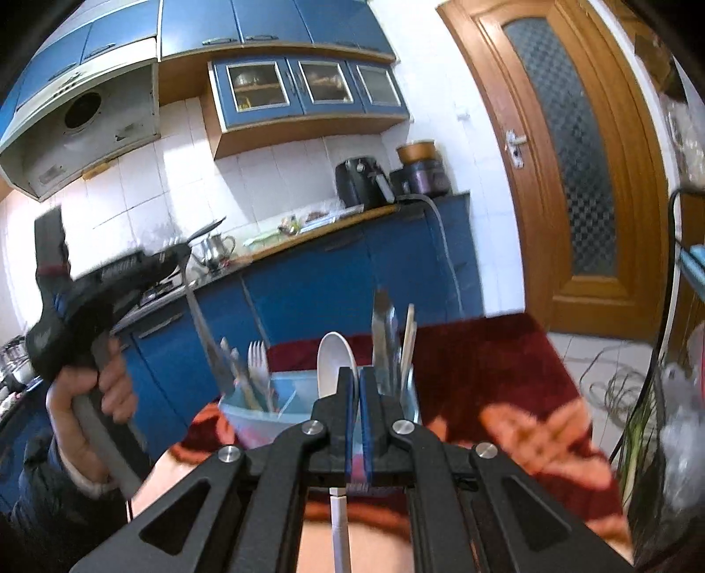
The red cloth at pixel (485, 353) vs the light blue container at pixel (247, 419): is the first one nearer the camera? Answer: No
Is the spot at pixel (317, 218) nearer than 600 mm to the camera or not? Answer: No
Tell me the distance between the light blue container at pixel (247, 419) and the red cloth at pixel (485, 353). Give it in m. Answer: Roughly 0.322 m in a straight line.
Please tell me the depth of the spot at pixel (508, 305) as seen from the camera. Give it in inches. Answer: Its depth is about 56.2 in.
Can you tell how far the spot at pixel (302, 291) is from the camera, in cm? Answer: The spot at pixel (302, 291) sits about 86.2 cm away.
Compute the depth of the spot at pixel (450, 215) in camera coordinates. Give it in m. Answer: Maybe 1.273 m.
